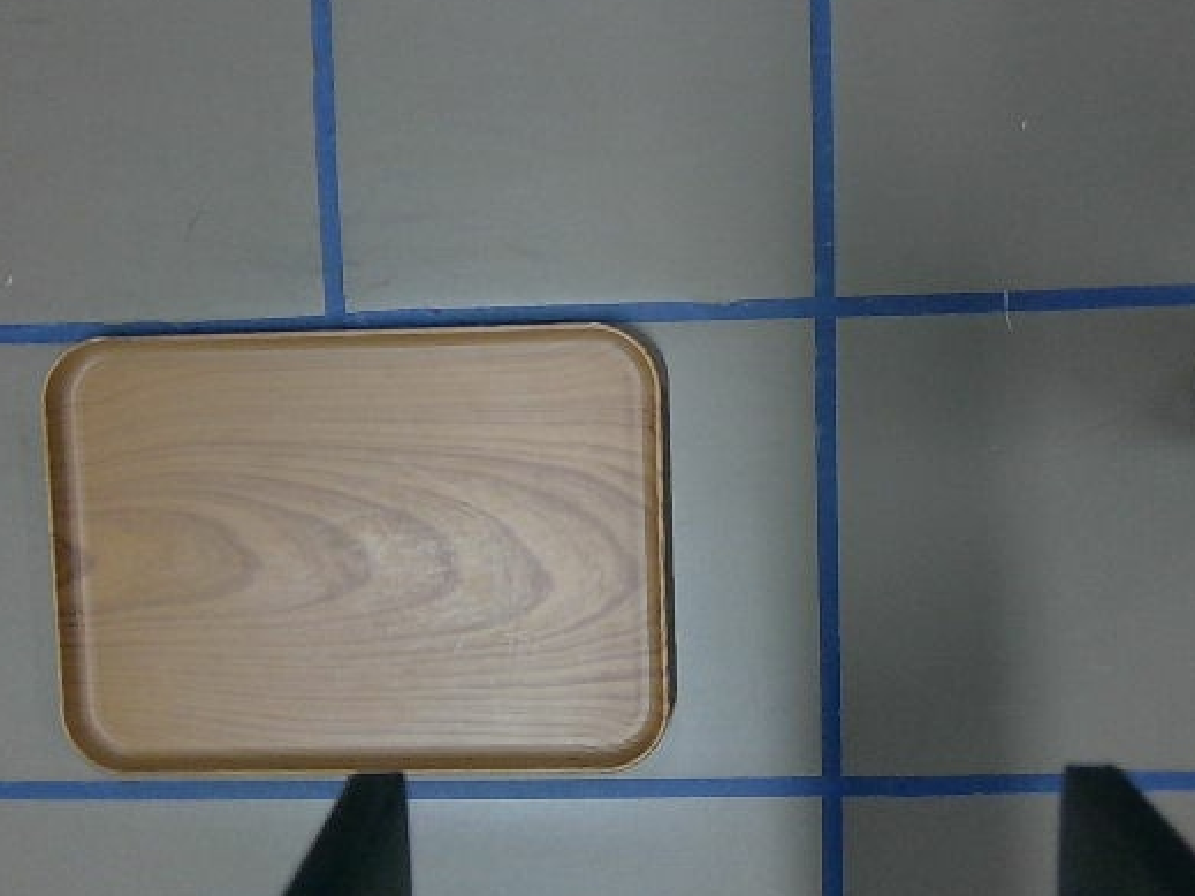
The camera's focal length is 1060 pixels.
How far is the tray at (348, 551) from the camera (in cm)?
54.4
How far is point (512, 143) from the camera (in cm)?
52.4
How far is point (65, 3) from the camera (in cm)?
52.9
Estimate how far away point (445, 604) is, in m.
0.538
